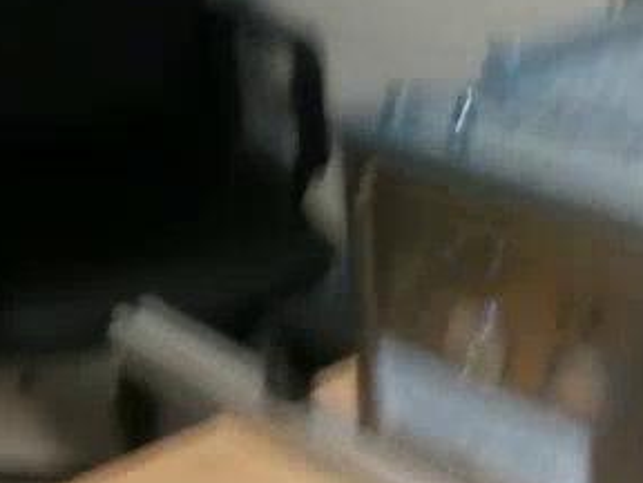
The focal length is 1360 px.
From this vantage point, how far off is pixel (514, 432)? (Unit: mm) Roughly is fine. 321 mm
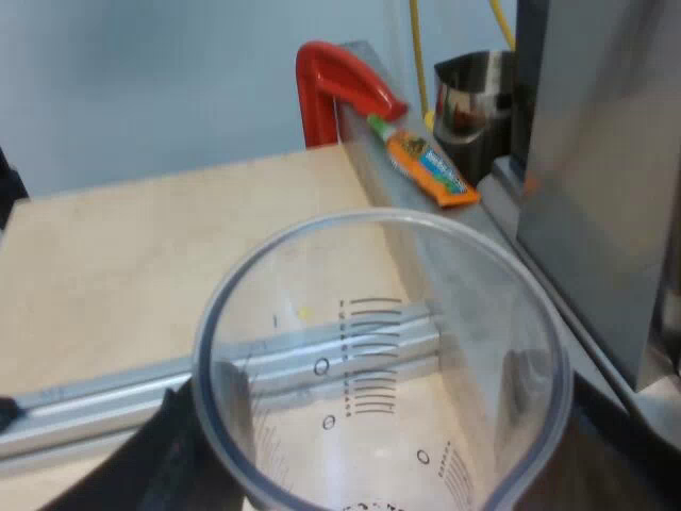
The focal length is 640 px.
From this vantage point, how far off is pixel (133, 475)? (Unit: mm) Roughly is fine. 73 mm
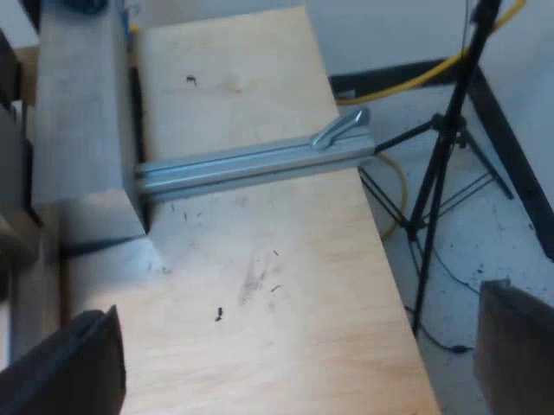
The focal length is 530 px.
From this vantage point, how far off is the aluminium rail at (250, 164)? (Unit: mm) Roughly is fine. 528 mm
